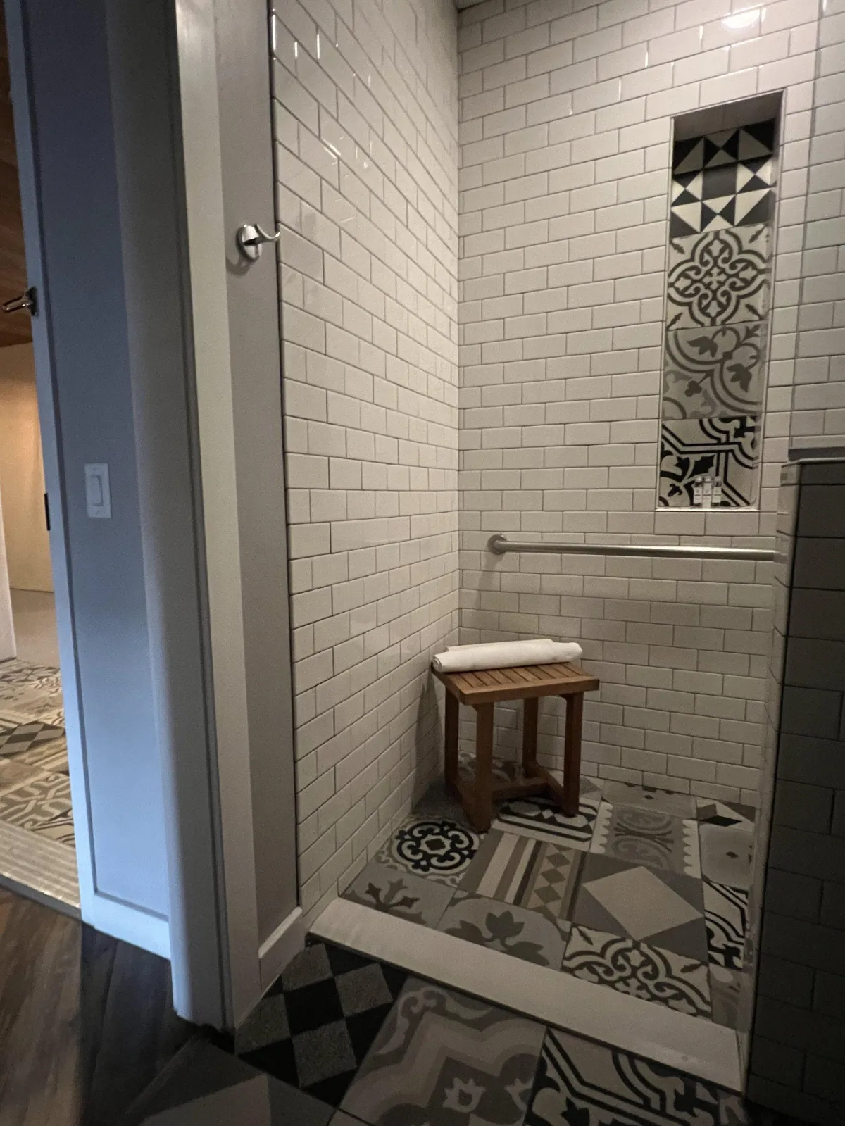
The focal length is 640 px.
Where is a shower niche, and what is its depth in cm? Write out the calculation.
Pixel: (719, 305)
Edge pixels: (705, 505), (732, 103)
Apparent size = sqrt((732 - 705)^2 + (505 - 103)^2) = 403 px
Physical size ≈ 114.2 cm
Depth = focal length * physical size / apparent size = 640 * 114.2 / 403 = 181.4 cm
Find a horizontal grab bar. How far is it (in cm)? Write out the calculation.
Pixel: (629, 551)
Edge pixels: (487, 544), (773, 555)
Apparent size = sqrt((773 - 487)^2 + (555 - 544)^2) = 286 px
Physical size ≈ 81.9 cm
Depth = focal length * physical size / apparent size = 640 * 81.9 / 286 = 183.3 cm
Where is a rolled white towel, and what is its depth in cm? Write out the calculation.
Pixel: (506, 655)
Edge pixels: (432, 661), (580, 648)
Apparent size = sqrt((580 - 432)^2 + (661 - 648)^2) = 149 px
Physical size ≈ 42.5 cm
Depth = focal length * physical size / apparent size = 640 * 42.5 / 149 = 182.6 cm
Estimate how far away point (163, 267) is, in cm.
102.1
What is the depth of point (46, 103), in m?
1.187
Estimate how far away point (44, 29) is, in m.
1.171
